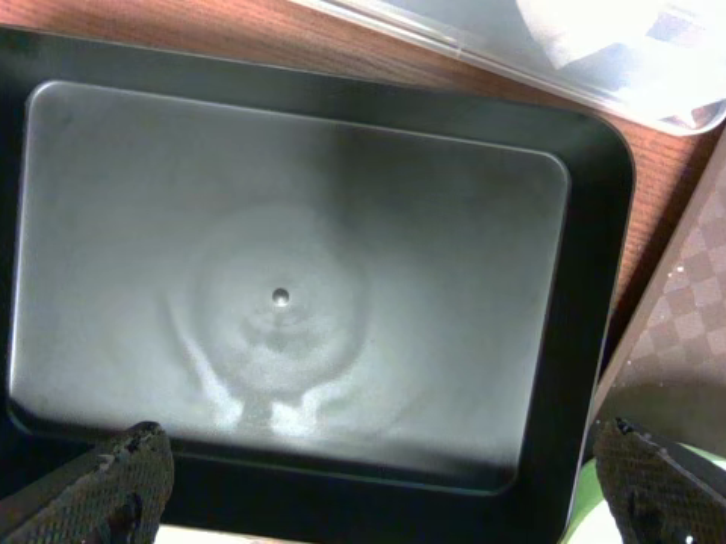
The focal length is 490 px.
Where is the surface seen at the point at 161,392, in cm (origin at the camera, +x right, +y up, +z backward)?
(-9.6, -5.7, -23.7)

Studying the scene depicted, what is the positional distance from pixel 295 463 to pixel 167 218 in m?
0.131

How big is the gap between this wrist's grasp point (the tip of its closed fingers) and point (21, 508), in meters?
0.056

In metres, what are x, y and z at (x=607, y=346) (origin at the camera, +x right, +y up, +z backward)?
(0.115, -0.035, -0.227)

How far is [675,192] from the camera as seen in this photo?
0.221 m

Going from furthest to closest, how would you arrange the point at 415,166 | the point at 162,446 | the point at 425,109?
the point at 415,166
the point at 425,109
the point at 162,446

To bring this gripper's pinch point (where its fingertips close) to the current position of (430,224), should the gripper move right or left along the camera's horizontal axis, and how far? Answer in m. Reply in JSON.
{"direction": "right", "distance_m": 0.029}

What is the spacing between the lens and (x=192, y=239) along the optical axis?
22.9 centimetres

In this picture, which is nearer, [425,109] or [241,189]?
[425,109]

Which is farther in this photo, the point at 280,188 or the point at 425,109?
the point at 280,188

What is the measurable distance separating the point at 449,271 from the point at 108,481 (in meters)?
0.172

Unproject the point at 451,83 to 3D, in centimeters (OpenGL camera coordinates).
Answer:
(4.0, 8.5, -21.9)

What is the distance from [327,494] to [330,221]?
127 millimetres

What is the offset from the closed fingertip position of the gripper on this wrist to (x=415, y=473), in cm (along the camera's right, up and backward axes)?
(2.3, -6.4, -14.2)

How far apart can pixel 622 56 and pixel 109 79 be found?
216mm

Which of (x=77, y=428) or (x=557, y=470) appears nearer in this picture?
(x=557, y=470)

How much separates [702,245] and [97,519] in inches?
9.87

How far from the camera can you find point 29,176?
8.98 inches

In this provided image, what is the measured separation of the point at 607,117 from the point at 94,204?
23.8 cm

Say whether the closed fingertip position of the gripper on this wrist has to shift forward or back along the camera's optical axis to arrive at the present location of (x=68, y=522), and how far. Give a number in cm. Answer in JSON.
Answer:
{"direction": "back", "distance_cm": 2.5}

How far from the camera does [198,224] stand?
0.228m

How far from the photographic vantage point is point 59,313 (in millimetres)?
235

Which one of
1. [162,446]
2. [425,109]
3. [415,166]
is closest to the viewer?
[162,446]

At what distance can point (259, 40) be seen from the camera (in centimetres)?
22.0

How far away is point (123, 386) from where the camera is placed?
0.237m

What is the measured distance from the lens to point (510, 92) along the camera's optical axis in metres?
0.219

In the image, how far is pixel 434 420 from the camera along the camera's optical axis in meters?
0.234
